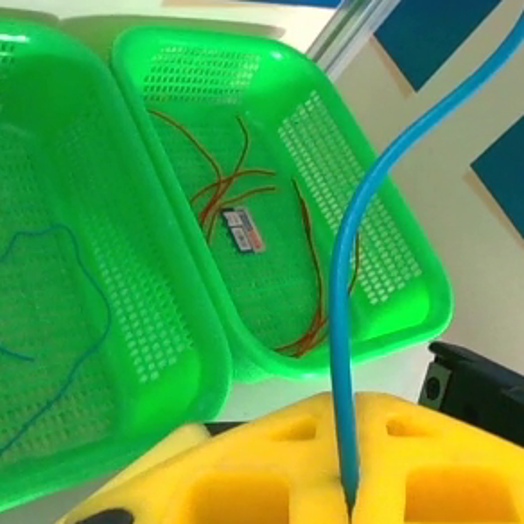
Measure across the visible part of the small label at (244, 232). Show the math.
True size ~ 5.1 cm
Edges: (232, 208), (254, 251)
Apparent size = sqrt((254 - 232)**2 + (251 - 208)**2) = 48 px
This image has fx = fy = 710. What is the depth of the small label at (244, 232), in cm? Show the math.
Distance from the camera = focal length * true size / apparent size = 710 * 5.1 / 48 = 75.4 cm
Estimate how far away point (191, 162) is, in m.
0.733
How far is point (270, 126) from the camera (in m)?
0.833
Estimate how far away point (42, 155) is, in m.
0.626
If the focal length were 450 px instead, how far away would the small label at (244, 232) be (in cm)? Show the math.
Distance from the camera = focal length * true size / apparent size = 450 * 5.1 / 48 = 47.8 cm
